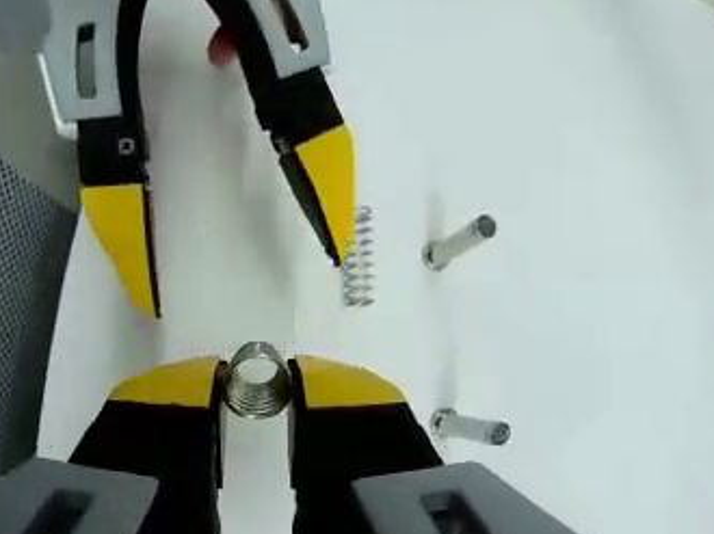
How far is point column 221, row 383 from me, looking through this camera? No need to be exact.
111 mm or so.

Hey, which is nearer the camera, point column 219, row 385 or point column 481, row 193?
Point column 219, row 385 is nearer the lens.

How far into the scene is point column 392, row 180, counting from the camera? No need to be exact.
261 mm.

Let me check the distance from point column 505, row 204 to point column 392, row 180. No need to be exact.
76 mm

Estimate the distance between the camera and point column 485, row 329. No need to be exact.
It's about 255 mm away.

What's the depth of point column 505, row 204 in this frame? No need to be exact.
277 mm or so.

